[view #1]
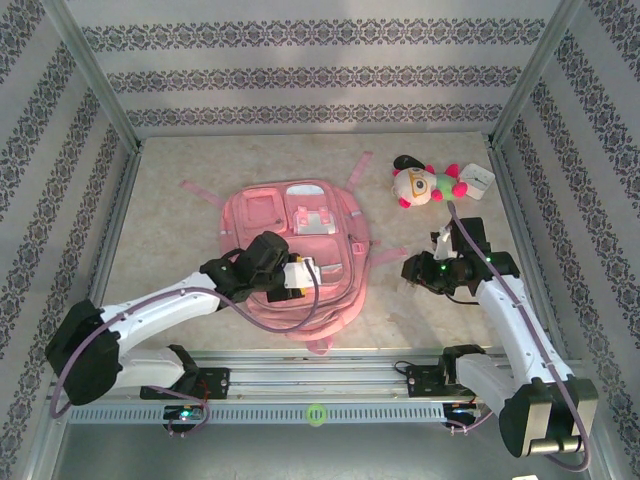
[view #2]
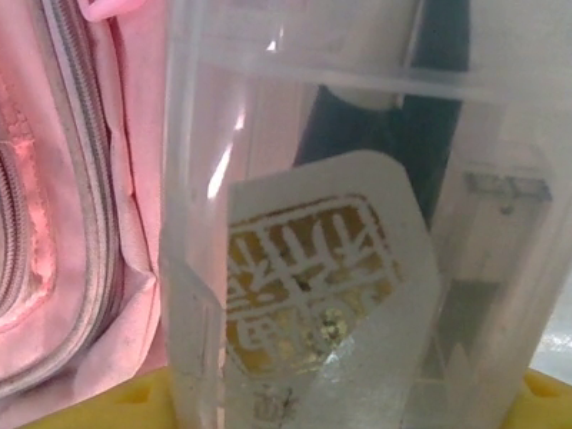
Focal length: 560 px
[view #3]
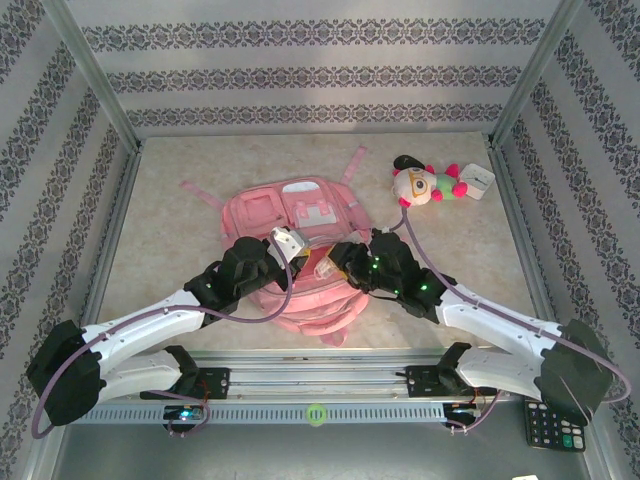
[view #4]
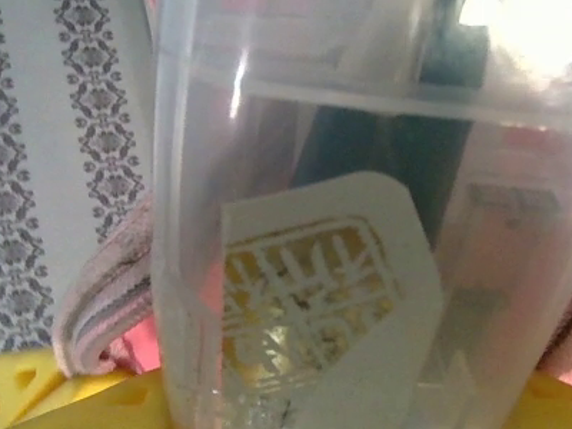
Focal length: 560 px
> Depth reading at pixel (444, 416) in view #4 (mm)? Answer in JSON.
{"value_mm": 68}
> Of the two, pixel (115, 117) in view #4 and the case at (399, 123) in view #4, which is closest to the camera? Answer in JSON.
{"value": "case at (399, 123) in view #4"}
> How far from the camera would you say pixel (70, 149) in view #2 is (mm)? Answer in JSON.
{"value_mm": 202}
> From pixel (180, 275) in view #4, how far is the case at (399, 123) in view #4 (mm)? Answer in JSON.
{"value_mm": 32}
